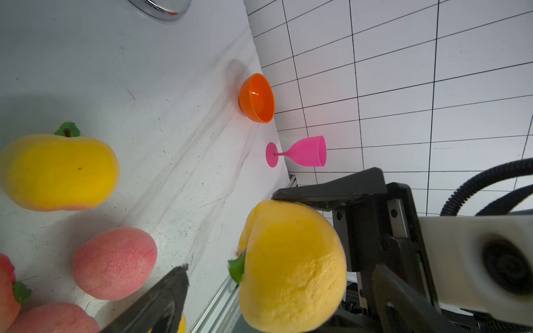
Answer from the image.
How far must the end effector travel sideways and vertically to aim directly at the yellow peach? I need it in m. right 0.008 and up 0.004
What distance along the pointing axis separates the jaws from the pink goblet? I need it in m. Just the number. 0.406
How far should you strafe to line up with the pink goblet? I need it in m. right 0.084
